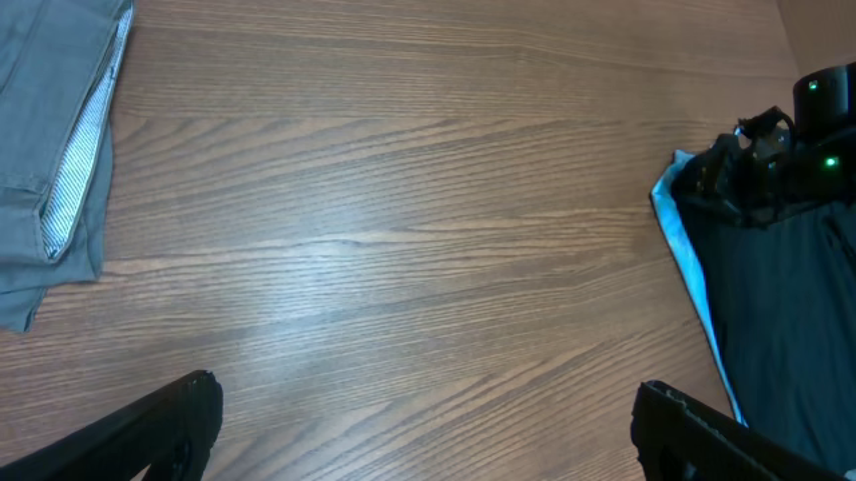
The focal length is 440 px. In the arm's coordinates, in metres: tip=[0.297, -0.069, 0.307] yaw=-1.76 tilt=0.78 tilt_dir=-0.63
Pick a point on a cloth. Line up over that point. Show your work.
Cloth: at (63, 35)
Going straight down, the gripper lands at: (286, 355)
Error right in the image ≈ -0.177 m
Error up in the image ≈ 0.223 m
Image right, in the arm's axes = (cos(yaw), sin(yaw)) = (cos(-1.76), sin(-1.76)) = (-0.188, -0.982)
Image up, in the arm's axes = (-sin(yaw), cos(yaw)) = (0.982, -0.188)
Move = error right × image right + error up × image up = -0.177 × (-0.188, -0.982) + 0.223 × (0.982, -0.188) = (0.252, 0.132) m
Target = tip + move = (0.297, -0.069) + (0.252, 0.132) = (0.549, 0.063) m
Distance to move = √(0.252² + 0.132²) = 0.284 m
Lined up to begin with (within 0.02 m)? 0.284 ≥ 0.02, so no
